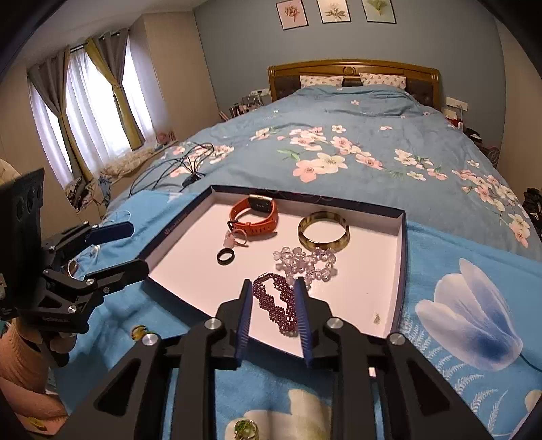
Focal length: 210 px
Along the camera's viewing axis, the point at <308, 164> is 20 inches out.
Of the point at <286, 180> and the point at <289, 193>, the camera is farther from the point at <286, 180>.
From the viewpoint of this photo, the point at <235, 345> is 3 inches away.
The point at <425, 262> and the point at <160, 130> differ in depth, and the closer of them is the point at <425, 262>.
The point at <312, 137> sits 26 inches from the camera.
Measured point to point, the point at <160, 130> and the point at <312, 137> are 95 inches apart.
